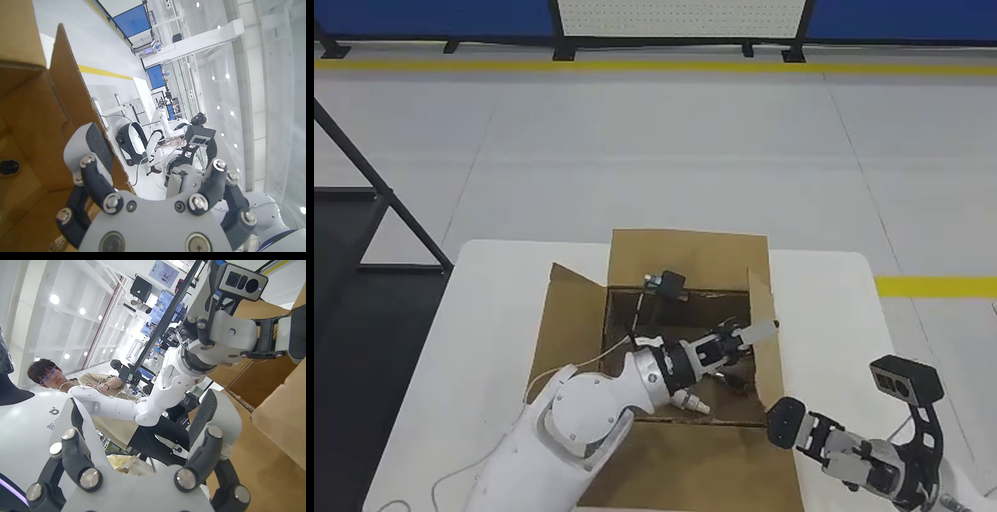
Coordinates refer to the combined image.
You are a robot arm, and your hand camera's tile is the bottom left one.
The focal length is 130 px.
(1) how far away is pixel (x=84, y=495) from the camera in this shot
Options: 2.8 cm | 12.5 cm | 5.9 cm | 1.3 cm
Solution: 5.9 cm
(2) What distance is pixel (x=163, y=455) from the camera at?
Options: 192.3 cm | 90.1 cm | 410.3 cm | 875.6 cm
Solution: 90.1 cm
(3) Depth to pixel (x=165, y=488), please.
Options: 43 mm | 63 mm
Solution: 63 mm
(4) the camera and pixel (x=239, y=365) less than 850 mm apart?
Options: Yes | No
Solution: Yes
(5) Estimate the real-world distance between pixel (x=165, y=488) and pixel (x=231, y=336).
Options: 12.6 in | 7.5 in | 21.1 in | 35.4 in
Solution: 7.5 in
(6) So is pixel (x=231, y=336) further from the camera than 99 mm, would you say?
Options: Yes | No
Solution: Yes
